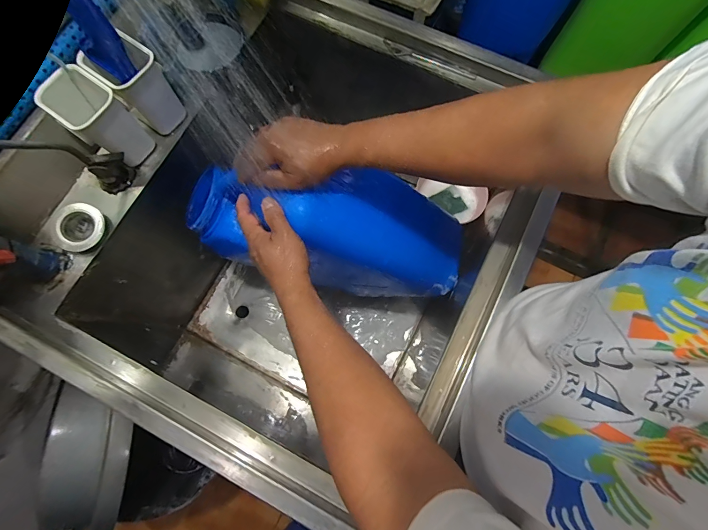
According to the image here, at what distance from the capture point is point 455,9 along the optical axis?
34.43 inches

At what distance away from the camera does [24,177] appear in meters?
0.503

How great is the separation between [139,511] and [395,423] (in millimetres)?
776

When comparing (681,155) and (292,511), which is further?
(292,511)

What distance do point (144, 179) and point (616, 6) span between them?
897 mm

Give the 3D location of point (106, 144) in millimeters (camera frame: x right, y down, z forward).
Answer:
(-352, -171, 489)

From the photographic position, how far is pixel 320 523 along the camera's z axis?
40.3cm

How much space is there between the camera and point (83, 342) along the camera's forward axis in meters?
0.492

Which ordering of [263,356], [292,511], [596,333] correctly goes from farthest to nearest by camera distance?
[263,356] > [292,511] > [596,333]

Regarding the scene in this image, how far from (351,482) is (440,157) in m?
0.307

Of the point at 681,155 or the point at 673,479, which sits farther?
the point at 681,155

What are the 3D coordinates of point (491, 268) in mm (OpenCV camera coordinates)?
(200, 4, 501)

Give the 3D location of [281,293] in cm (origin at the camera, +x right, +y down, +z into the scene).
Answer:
(-8.3, 3.3, 39.6)

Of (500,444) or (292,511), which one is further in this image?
(292,511)

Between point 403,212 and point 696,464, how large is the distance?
1.404ft

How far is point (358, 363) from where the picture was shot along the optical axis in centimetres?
34.2

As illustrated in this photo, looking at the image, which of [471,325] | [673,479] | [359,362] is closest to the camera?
[673,479]

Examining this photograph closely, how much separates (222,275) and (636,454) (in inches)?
35.05

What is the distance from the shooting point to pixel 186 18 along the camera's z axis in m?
0.576

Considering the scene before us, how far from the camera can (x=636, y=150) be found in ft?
0.748

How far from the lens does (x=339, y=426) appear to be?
0.974 feet

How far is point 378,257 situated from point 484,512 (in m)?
0.362

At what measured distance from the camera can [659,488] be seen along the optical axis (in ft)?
0.552
